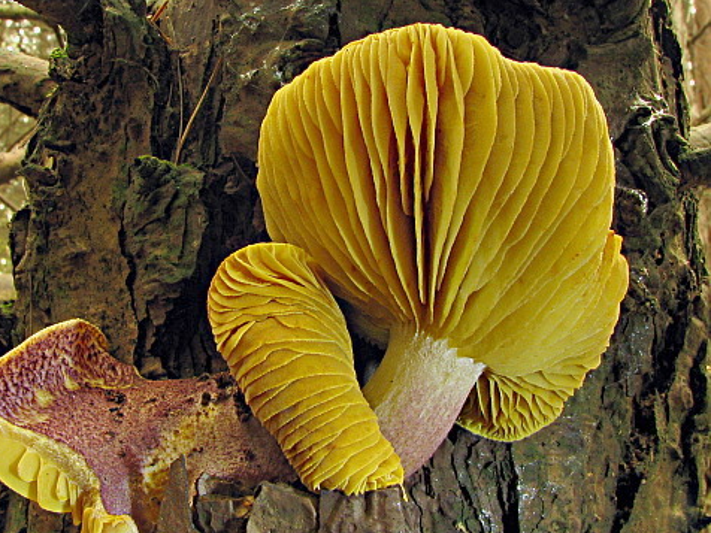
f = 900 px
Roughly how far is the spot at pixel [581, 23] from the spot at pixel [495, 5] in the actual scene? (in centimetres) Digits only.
2.5
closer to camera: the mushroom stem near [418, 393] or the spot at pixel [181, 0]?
mushroom stem near [418, 393]
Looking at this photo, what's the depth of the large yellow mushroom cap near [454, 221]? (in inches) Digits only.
7.5
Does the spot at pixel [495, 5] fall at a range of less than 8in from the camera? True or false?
false
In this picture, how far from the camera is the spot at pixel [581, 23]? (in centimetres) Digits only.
25.4
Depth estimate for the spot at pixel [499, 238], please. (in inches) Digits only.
7.6
